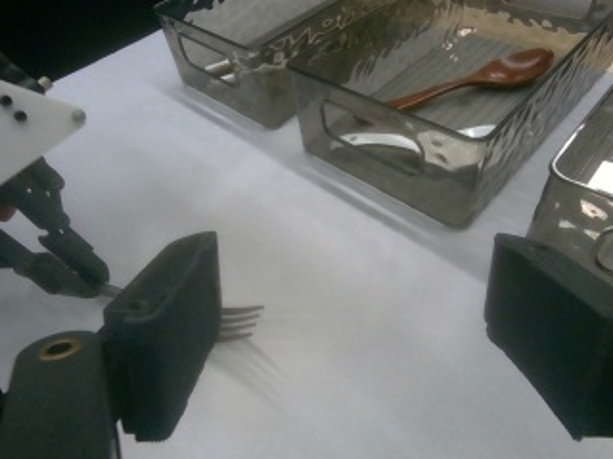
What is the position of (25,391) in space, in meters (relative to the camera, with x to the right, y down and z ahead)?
(-0.037, 0.021, 0.055)

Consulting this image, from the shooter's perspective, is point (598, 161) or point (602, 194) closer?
point (602, 194)

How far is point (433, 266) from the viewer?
25.8cm

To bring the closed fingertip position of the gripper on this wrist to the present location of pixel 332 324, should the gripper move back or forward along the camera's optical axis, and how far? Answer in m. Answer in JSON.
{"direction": "forward", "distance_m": 0.131}

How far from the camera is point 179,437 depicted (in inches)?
8.43

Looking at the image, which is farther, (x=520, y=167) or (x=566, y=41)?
(x=566, y=41)

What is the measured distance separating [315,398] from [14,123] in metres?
0.186

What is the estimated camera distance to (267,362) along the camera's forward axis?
0.766 ft

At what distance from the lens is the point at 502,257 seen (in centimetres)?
9.1

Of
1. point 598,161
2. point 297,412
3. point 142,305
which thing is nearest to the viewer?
point 142,305

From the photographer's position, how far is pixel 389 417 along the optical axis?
8.11 inches

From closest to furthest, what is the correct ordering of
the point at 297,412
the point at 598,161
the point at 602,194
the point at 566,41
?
the point at 602,194 → the point at 297,412 → the point at 598,161 → the point at 566,41

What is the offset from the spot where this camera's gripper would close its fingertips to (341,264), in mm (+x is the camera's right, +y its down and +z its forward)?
(12, 16, 157)

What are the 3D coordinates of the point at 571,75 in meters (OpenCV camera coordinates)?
(0.184, -0.107, 0.283)

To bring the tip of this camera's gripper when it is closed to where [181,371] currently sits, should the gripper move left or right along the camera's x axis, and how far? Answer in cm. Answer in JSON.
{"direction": "left", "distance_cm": 3.4}

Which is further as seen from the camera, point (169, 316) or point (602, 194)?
point (602, 194)

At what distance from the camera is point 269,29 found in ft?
1.629

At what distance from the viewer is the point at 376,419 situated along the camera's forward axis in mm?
206

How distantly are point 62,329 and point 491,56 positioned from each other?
0.428m

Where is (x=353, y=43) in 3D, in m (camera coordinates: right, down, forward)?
(0.038, -0.151, 0.336)

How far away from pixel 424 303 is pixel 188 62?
0.316 m

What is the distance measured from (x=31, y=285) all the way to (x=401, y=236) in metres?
0.258

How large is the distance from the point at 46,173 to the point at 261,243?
0.134 meters

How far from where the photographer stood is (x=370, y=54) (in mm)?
356

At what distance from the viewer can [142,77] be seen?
464 mm

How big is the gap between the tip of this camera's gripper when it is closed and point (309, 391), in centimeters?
13.4

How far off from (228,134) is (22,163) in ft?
0.708
